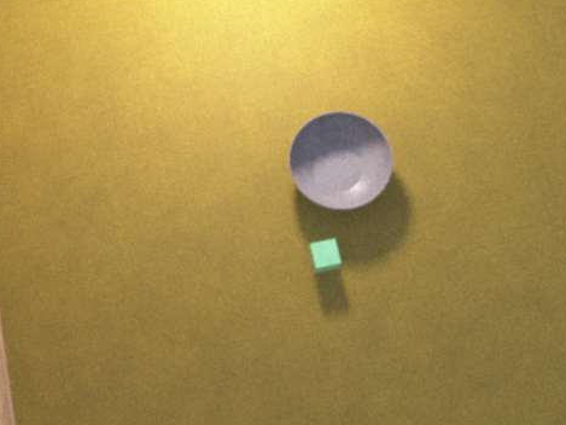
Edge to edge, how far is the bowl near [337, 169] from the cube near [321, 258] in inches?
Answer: about 1.8 in
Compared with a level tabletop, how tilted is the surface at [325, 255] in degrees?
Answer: about 0°
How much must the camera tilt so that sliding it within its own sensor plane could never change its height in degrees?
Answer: about 16°
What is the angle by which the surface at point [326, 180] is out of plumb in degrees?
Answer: about 89°
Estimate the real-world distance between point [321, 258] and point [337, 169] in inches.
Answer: about 6.6 in
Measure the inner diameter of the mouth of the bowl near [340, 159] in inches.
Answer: about 6.5 in
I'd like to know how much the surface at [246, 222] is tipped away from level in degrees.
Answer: about 0°
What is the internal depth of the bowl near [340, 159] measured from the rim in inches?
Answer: about 1.9 in
